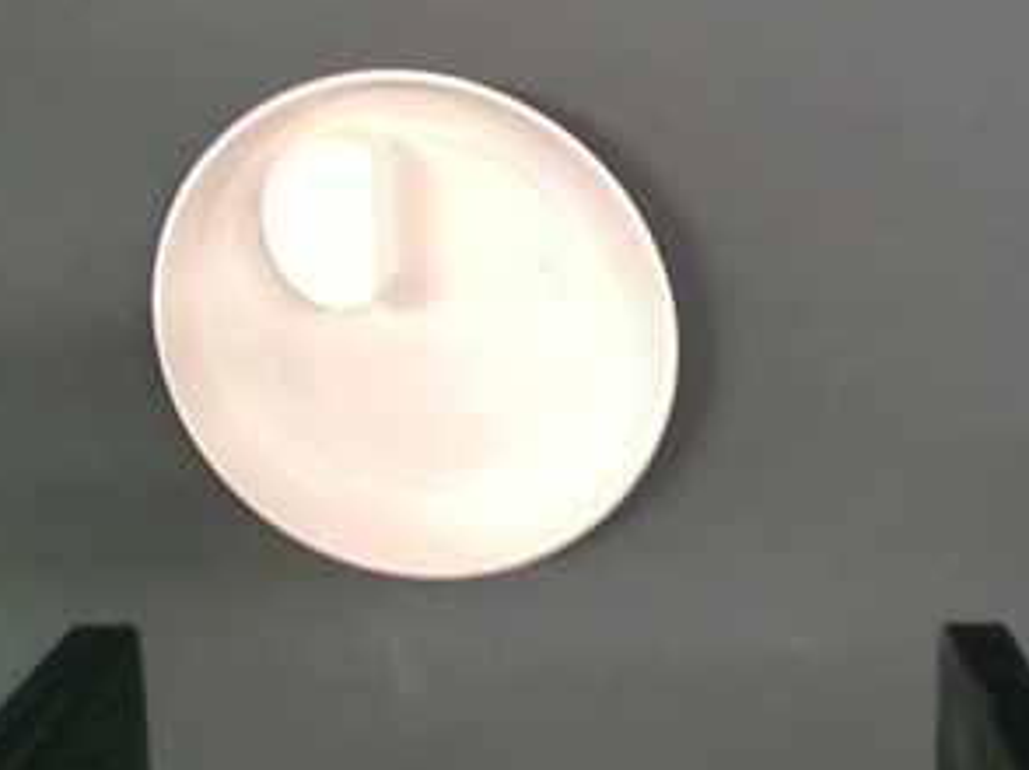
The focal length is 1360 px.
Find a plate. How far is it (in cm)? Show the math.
Position in the image: (435, 400)
Edge pixels: (155, 323), (673, 323)
Size in pixels = 673 − 155 = 518 px
Actual size ≈ 19.5 cm
Distance = focal length × actual size / size in pixels = 1360 × 19.5 / 518 = 51.2 cm
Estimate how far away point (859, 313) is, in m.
0.51
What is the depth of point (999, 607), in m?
0.53
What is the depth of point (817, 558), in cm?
53.2
